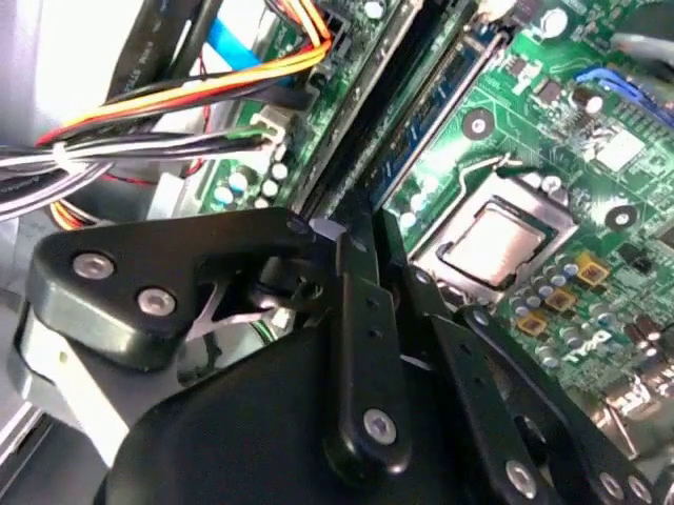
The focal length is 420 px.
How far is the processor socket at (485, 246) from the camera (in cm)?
18.0
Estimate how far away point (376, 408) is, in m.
0.068
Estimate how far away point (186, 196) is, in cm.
19.5
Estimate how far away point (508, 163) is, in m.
0.162
